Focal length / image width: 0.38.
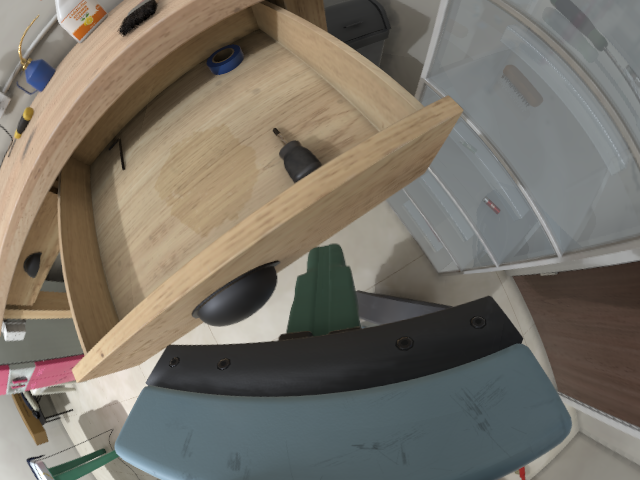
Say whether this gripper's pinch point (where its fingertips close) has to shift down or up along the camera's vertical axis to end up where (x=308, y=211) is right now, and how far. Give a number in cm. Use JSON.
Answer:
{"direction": "up", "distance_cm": 3.0}

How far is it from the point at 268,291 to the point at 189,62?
0.43 m

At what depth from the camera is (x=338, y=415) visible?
40mm

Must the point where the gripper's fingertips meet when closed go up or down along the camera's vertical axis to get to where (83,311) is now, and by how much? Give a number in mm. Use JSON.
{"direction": "down", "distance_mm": 83}

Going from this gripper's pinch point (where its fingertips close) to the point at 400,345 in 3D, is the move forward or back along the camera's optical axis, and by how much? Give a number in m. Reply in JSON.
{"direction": "back", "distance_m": 0.099}

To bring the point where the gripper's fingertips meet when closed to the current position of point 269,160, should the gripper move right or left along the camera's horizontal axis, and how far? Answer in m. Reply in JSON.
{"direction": "left", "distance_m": 0.064}

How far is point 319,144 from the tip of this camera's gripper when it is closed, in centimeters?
16.5

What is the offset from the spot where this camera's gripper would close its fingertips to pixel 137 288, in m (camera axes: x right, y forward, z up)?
(-0.255, 0.110, -0.054)

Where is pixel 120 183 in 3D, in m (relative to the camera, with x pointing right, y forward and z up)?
(-0.332, 0.300, 0.094)

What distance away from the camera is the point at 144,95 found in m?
0.31

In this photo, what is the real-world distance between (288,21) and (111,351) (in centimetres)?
42.7

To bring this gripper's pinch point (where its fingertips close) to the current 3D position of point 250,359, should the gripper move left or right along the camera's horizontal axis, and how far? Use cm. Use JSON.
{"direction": "left", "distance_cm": 2.5}

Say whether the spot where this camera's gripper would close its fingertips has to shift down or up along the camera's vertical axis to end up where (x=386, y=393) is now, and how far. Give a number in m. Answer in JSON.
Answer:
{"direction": "down", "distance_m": 0.020}

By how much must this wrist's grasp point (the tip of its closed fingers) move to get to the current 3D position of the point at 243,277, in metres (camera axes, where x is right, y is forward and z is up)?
(-0.065, 0.031, -0.018)

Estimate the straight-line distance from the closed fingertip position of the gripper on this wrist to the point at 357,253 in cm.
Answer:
75.5

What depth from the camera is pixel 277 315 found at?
2.915 feet

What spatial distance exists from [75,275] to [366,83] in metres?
0.45

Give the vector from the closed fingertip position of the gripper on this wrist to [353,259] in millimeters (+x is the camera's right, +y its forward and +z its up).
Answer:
(119, 740, -60)

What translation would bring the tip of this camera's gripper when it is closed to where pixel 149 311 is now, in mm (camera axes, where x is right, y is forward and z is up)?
(-131, -9, -41)

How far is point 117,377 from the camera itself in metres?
0.92
